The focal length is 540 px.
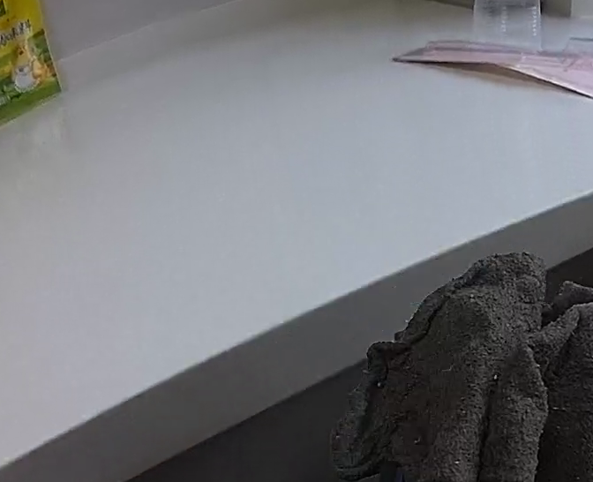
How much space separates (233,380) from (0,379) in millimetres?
106

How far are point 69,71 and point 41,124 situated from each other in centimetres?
14.8

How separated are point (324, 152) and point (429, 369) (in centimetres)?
20.4

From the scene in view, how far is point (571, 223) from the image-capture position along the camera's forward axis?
0.754 feet

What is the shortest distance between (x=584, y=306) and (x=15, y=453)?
0.188 meters

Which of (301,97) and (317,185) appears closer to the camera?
(317,185)

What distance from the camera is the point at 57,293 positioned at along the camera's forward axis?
0.241 metres

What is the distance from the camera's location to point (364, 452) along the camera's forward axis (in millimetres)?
115

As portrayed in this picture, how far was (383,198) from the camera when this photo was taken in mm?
247

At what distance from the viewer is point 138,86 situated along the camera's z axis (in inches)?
21.09

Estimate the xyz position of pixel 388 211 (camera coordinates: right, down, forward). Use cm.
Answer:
(4.0, -1.3, 23.7)

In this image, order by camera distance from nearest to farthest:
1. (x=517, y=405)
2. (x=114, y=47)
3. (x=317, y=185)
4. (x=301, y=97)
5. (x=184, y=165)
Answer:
(x=517, y=405) < (x=317, y=185) < (x=184, y=165) < (x=301, y=97) < (x=114, y=47)

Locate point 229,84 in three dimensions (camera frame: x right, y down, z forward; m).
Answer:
(-0.063, -0.136, 0.459)

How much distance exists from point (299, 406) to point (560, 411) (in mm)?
131

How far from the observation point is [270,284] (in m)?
0.209

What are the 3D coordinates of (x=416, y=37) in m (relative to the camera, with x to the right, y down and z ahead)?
(0.107, -0.207, 0.510)

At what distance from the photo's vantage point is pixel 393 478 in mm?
100

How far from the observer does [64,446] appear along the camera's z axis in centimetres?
17.1

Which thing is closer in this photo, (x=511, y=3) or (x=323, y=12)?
(x=511, y=3)

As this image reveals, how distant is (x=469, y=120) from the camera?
312 mm

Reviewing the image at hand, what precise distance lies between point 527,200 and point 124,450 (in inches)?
7.78

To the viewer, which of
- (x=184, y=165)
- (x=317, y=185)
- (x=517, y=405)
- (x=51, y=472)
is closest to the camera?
(x=517, y=405)

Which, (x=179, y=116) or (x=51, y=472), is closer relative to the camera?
(x=51, y=472)
